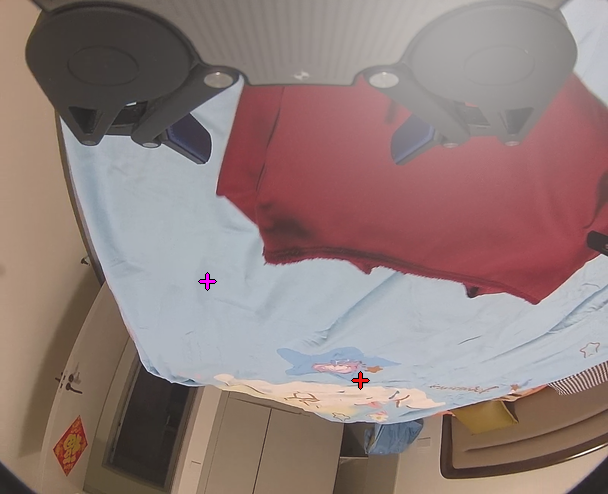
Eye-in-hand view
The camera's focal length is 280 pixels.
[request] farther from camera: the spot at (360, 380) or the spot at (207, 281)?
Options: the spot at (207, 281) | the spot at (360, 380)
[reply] the spot at (360, 380)
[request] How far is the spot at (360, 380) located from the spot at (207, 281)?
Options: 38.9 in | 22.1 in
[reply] 22.1 in
